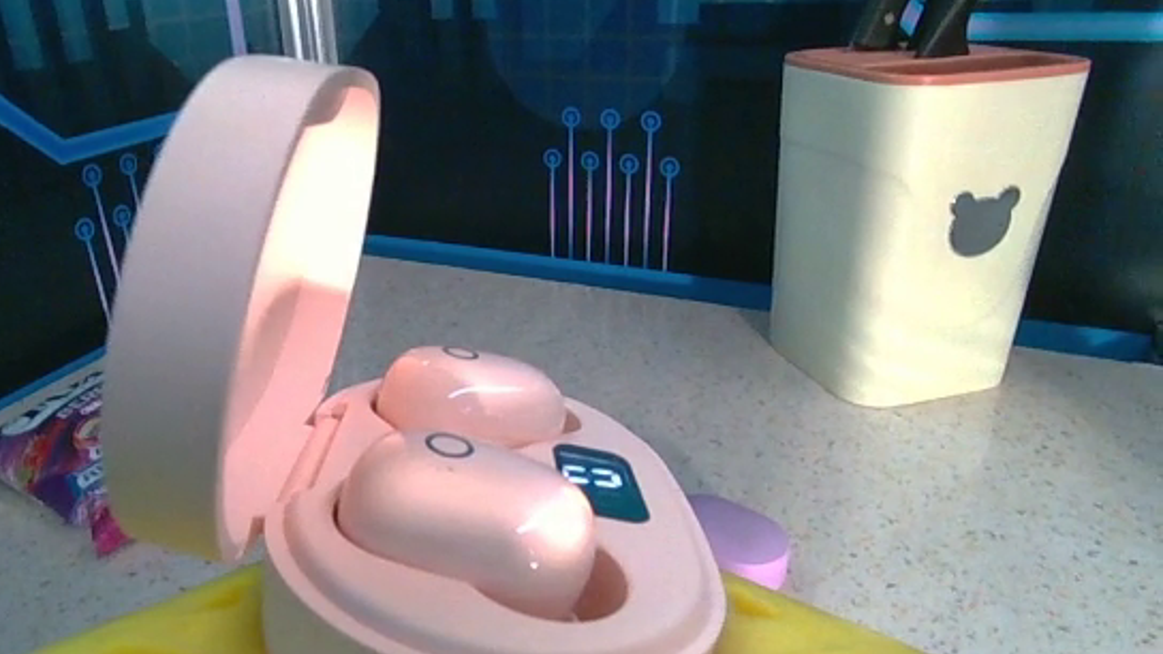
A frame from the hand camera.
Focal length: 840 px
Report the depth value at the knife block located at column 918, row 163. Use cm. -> Roughly 45 cm.
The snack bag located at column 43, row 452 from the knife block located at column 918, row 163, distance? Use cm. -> Best guess: 51 cm.
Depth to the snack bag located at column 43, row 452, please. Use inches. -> It's about 18 in away.
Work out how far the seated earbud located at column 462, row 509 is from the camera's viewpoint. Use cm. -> 6 cm from the camera.
